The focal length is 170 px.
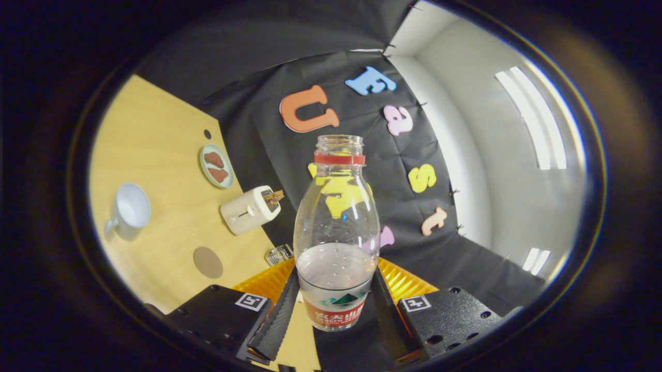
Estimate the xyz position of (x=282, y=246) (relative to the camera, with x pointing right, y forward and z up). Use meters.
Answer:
(-0.231, 0.665, -0.265)

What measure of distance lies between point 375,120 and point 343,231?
107.9cm

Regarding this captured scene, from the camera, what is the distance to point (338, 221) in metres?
0.093

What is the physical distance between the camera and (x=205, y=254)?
314mm

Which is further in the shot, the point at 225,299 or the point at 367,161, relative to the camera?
the point at 367,161

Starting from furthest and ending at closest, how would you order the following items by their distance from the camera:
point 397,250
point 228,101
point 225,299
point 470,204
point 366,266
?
1. point 470,204
2. point 397,250
3. point 228,101
4. point 366,266
5. point 225,299

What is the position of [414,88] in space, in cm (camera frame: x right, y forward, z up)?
(71.4, 114.3, 108.6)

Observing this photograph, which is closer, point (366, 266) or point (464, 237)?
point (366, 266)

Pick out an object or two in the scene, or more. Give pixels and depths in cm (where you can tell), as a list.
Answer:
- wooden table (155, 134)
- white cup (130, 207)
- clear plastic bottle (336, 232)
- small plate (216, 165): 57.3 cm
- round brown coaster (208, 262): 30.9 cm
- cream toaster (252, 209): 47.7 cm

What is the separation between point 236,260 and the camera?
42.6 centimetres

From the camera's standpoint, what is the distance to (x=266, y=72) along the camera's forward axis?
70.6 centimetres

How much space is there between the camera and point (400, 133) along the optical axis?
1043 millimetres

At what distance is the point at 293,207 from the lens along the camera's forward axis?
86.6cm

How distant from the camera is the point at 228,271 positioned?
1.187ft

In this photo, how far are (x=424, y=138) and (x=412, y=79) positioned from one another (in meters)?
0.791

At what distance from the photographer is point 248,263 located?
1.553 ft

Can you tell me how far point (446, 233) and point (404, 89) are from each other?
57.25 inches

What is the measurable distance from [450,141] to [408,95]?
64.5 centimetres
